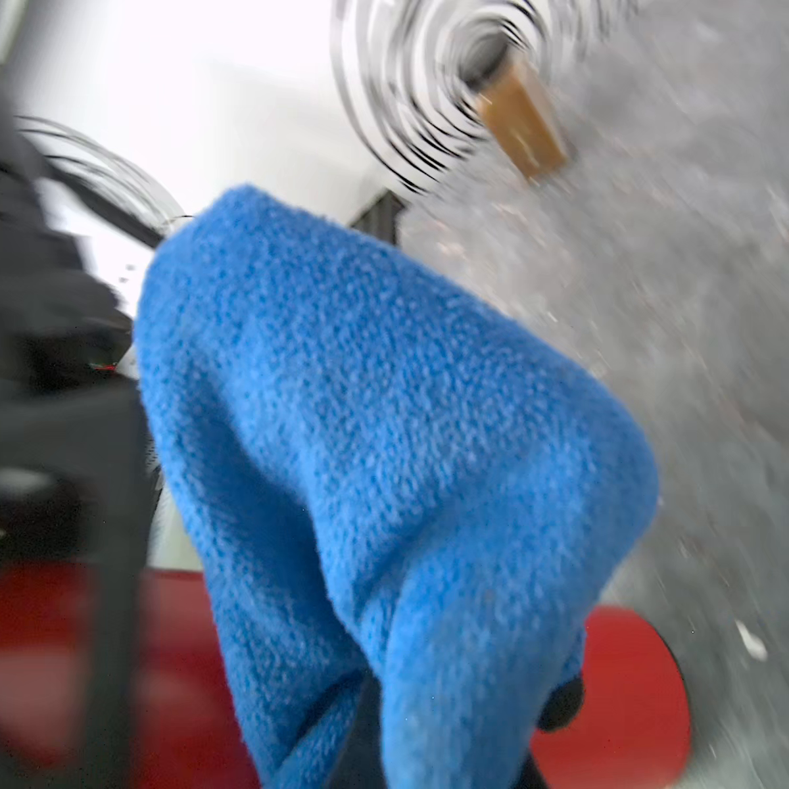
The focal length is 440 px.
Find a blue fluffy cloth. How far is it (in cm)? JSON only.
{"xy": [411, 478], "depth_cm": 5.8}
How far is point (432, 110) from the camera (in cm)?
52.7
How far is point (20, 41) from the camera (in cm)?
44.3
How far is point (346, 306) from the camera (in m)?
0.060
